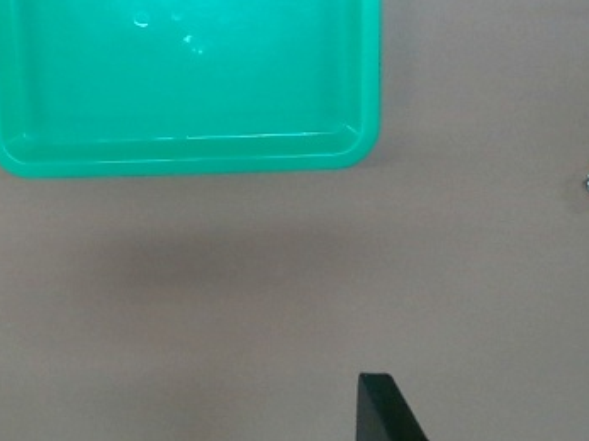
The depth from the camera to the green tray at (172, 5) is 56.0 centimetres.
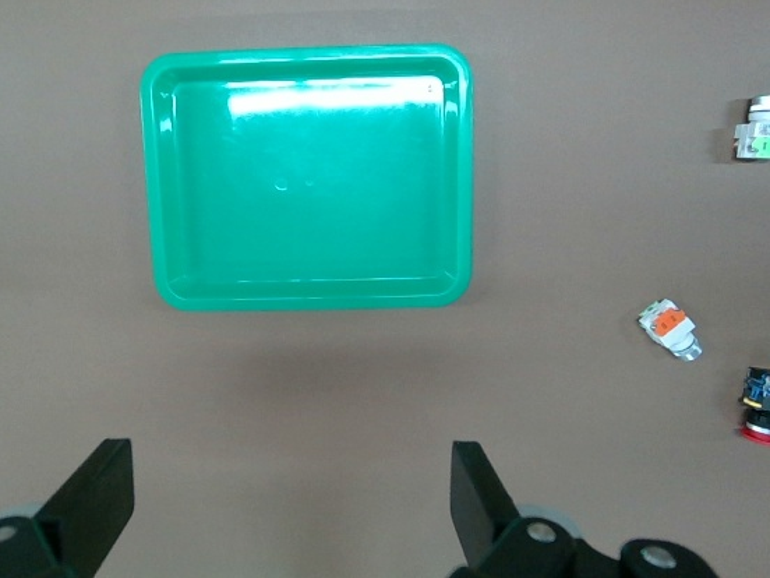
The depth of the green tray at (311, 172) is 57.6 centimetres.
